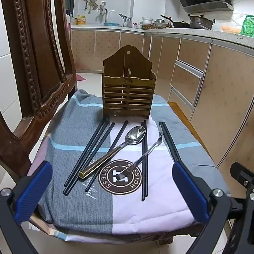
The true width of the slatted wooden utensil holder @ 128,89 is 13.9 cm.
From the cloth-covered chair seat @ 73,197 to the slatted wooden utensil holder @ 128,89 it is 28.7 cm.
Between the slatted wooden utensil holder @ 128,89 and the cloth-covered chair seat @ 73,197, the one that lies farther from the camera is the slatted wooden utensil holder.
